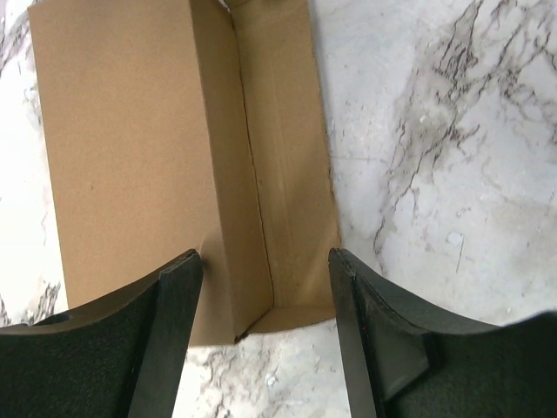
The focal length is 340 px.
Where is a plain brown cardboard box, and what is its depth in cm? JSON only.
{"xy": [184, 132], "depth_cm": 15.4}
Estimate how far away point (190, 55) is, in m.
0.153
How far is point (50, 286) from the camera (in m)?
0.242
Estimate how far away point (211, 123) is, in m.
0.154
